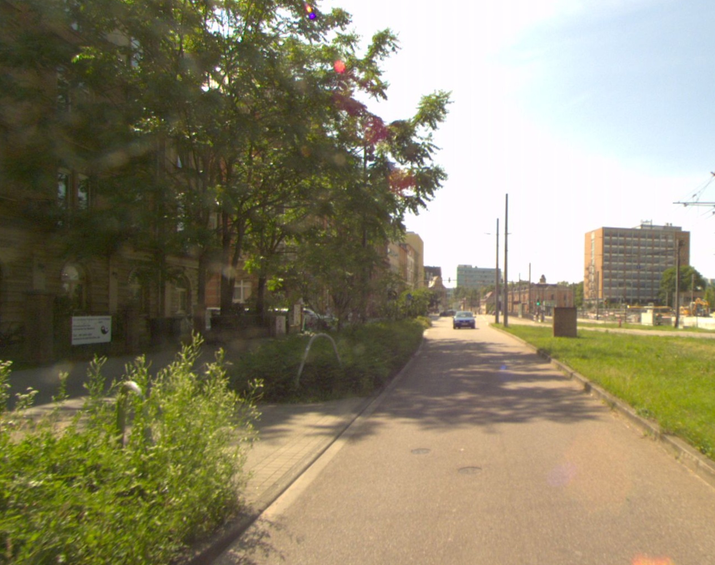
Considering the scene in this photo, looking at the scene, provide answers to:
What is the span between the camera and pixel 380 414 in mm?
8202

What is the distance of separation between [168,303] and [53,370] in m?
15.4

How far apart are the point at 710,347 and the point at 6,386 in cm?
2449

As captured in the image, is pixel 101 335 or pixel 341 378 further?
pixel 101 335

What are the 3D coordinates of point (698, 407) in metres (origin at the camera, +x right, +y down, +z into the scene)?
(5.32, 1.93, 6.76)

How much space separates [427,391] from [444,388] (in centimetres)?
42

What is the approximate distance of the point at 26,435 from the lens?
16.6 feet

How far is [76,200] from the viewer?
2386 centimetres

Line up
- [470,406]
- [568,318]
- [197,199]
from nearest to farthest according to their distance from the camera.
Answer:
[470,406] → [197,199] → [568,318]

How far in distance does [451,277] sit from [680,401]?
60655 mm

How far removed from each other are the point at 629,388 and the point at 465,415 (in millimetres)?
3709

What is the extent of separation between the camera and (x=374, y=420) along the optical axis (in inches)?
308

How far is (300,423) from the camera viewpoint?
7.72 meters

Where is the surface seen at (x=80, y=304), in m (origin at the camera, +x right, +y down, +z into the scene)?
(-10.75, 1.03, 24.17)

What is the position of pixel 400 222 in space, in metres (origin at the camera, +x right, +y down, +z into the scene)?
(2.43, -2.88, 25.03)

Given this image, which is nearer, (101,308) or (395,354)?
(395,354)

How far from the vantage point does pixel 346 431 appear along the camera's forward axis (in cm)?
713

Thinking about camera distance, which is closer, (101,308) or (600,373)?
(600,373)

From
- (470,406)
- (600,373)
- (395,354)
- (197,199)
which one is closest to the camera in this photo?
(470,406)

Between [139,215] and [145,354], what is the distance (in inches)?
204

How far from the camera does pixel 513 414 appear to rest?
25.7 ft

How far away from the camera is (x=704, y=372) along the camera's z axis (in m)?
10.8

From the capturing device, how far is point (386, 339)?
14.7 m
